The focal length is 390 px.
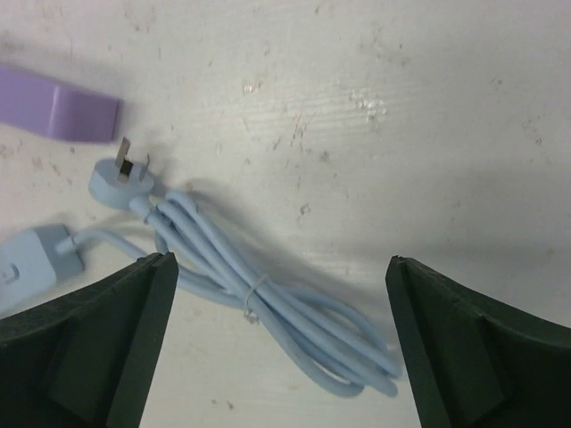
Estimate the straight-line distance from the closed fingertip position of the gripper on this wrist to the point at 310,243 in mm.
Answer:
92

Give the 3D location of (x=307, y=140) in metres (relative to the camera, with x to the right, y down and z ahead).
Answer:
(0.013, -0.044, 0.230)

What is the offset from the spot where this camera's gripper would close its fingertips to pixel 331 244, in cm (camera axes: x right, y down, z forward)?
(3.0, 0.1, 8.7)

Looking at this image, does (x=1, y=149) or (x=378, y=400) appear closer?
(x=378, y=400)

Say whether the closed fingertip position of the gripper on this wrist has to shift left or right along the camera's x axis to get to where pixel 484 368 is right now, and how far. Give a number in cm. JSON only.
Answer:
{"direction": "right", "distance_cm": 4.3}

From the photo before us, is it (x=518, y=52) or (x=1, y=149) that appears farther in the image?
(x=1, y=149)

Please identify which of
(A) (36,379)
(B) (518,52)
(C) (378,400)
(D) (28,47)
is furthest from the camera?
(D) (28,47)

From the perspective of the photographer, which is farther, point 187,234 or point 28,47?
point 28,47

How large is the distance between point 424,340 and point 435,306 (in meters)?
0.014

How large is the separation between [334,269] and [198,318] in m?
0.102

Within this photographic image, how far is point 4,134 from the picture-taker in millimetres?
287

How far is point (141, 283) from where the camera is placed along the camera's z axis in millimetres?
119

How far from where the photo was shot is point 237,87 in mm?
236

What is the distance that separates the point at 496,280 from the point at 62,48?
31.4 centimetres

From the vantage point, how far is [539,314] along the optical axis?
0.212m

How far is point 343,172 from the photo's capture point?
8.96 inches

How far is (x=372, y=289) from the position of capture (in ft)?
0.767

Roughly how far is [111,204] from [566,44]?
0.862 feet

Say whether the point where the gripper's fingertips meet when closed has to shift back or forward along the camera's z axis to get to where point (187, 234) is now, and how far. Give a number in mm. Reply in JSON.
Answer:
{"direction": "forward", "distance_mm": 76}

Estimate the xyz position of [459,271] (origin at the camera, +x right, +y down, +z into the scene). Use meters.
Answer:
(0.099, 0.033, 0.219)

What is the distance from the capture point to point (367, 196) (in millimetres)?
226

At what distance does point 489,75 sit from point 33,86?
0.815 ft

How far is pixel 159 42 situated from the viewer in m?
0.245

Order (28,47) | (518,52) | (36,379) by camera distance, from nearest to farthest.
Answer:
1. (36,379)
2. (518,52)
3. (28,47)

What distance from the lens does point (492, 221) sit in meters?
0.211

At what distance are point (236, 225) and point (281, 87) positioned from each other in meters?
0.089

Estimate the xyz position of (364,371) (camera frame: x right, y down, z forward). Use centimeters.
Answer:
(4.1, 8.1, 19.9)
